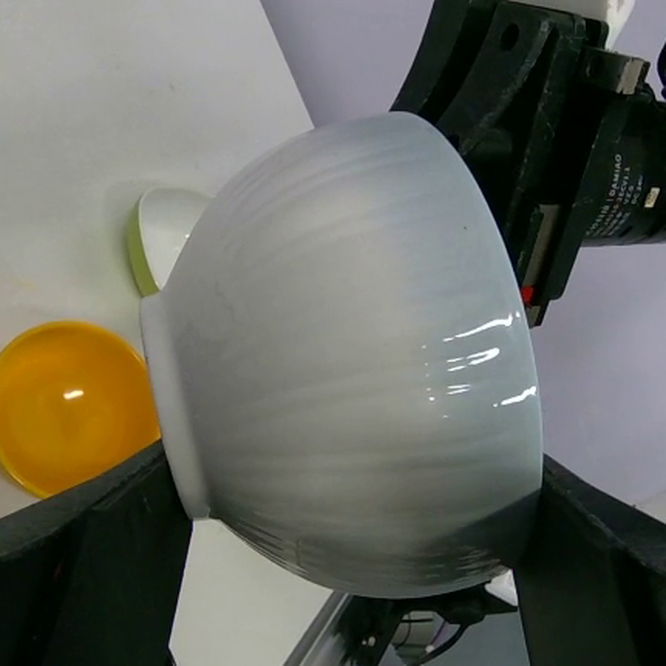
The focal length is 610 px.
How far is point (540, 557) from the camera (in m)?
0.12
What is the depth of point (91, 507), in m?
0.09
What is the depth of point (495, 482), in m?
0.10
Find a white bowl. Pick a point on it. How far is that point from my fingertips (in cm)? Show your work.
Where the fingertips would meet: at (355, 446), depth ≈ 14.9 cm
White bowl: at (339, 348), depth ≈ 9.8 cm
Forward = object depth - fingertip depth = 9.8 - 14.9 = -5.1 cm
Right of the fingertips ≈ -0.1 cm
Down from the fingertips ≈ -2.2 cm
Total distance = √(forward² + right² + down²) = √((-5.1)² + (-0.1)² + (-2.2)²) = 5.6 cm
